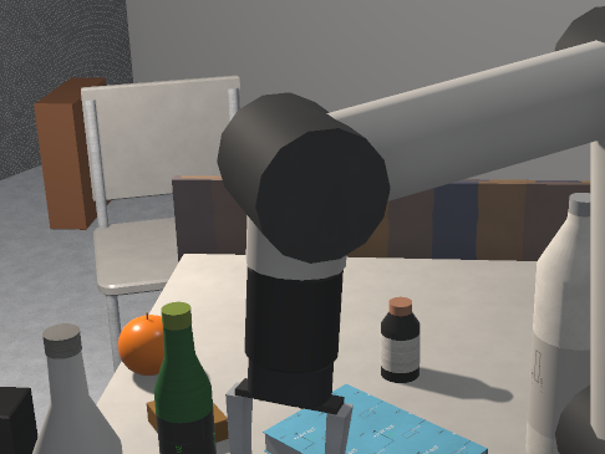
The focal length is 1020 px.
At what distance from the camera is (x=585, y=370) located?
1084 mm

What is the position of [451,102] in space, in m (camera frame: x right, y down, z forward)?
(0.109, -0.091, 0.746)

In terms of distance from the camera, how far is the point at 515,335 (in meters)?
1.435

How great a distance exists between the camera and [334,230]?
2.372ft

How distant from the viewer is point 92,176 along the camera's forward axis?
2746 mm

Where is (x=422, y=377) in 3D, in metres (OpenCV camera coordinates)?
(0.158, 0.198, 1.335)

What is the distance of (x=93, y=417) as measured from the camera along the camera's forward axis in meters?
0.853

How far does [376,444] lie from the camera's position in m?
1.148

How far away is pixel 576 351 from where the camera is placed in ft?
3.530

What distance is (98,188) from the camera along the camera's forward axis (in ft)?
9.017

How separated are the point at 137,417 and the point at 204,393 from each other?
0.254 m

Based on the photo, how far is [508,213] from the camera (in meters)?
1.645

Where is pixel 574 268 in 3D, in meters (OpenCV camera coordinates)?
(0.281, 0.042, 1.050)

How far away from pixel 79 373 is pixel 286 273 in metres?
0.216
